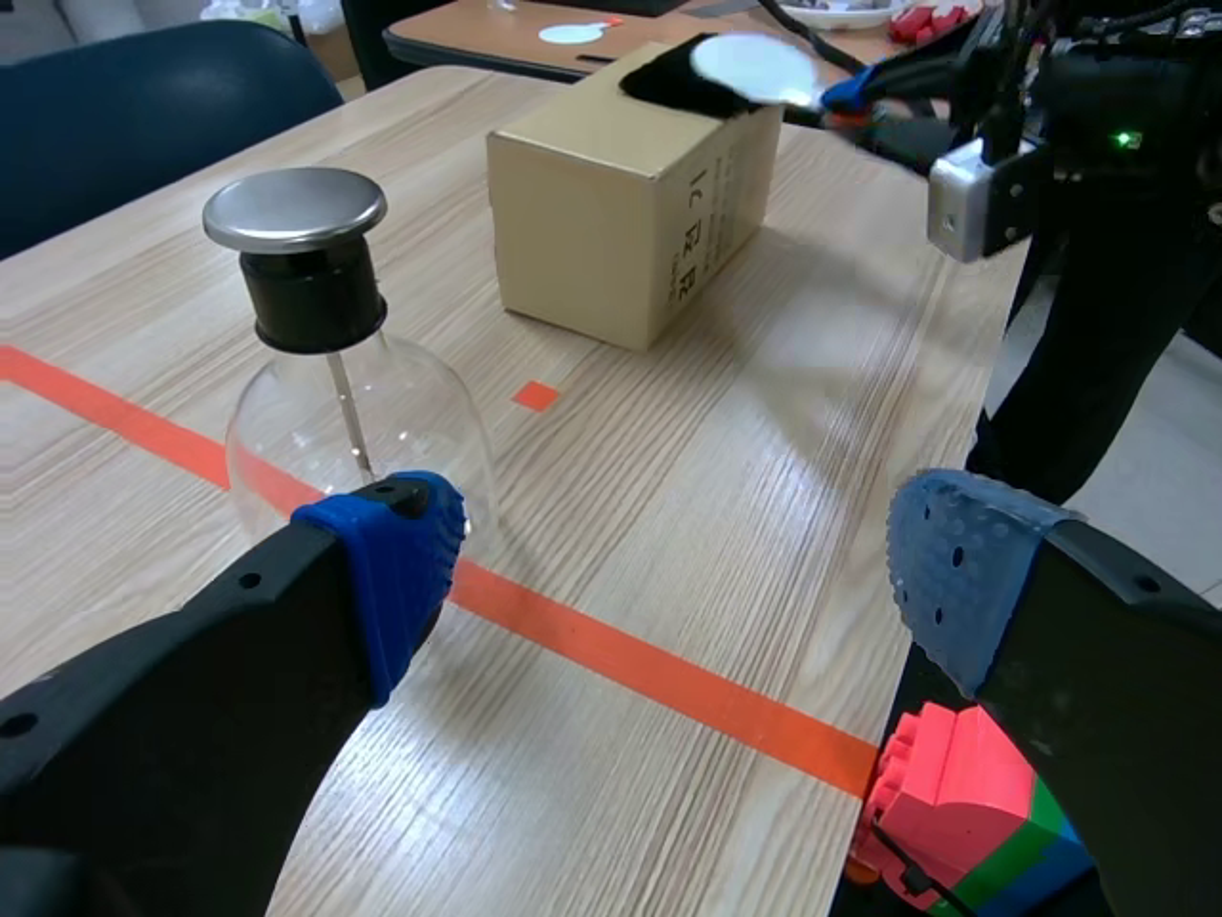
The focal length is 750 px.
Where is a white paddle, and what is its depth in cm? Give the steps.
Location: (749, 65)
Endpoints: (697, 47), (822, 89)
Size in pixels = sqrt((822 - 697)^2 + (89 - 47)^2) = 132 px
Real size: about 7.4 cm
Depth = focal length * real size / size in pixels = 750 * 7.4 / 132 = 42.0 cm
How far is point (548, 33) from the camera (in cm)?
82.8
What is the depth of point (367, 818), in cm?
24.0
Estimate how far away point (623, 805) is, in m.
0.244
